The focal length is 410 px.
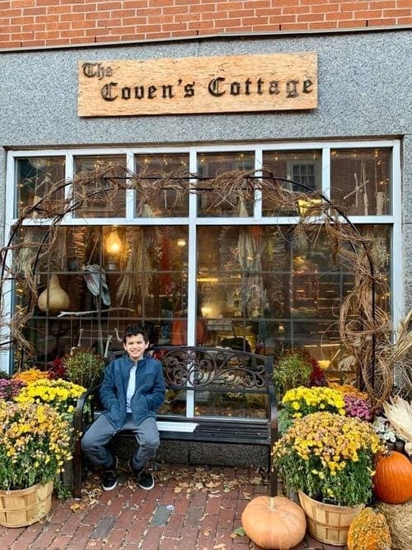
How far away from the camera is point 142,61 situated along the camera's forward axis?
418cm

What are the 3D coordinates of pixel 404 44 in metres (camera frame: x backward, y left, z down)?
(-3.95, -1.93, -2.24)

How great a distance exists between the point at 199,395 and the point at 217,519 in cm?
138

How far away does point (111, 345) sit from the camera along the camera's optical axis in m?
4.48

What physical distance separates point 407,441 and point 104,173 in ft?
10.7

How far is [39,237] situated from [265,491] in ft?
11.2

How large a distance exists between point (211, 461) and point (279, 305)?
168 cm

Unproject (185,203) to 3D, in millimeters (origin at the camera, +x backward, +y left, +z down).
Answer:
(-4301, 214, -761)

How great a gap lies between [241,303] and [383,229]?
1.61m

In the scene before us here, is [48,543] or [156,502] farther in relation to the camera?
[156,502]

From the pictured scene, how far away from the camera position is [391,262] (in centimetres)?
401

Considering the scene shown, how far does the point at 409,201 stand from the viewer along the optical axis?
3.90 m

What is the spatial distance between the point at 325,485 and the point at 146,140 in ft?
11.4

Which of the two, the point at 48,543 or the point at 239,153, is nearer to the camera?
the point at 48,543

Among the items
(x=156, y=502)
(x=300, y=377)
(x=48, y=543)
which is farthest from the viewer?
(x=300, y=377)

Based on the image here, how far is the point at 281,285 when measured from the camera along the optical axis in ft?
14.0

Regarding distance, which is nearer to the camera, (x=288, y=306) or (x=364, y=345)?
(x=364, y=345)

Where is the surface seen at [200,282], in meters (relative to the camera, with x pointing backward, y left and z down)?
(-4.33, 0.06, 0.08)

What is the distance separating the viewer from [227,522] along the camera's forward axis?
2955mm

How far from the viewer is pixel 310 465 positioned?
2.74 m

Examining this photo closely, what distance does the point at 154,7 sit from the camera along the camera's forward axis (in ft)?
14.0

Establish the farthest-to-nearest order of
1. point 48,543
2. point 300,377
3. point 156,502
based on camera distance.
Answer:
point 300,377 > point 156,502 > point 48,543

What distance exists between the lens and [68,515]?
119 inches
